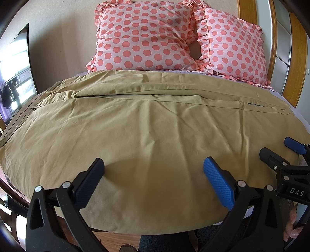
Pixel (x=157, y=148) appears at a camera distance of 12.8cm.
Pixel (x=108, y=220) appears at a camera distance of 6.8cm.
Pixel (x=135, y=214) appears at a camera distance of 7.4cm.
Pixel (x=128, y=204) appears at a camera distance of 8.1cm.
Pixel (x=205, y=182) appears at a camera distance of 9.5cm.
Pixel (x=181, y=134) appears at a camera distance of 14.5cm.
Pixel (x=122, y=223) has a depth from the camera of 6.8cm.
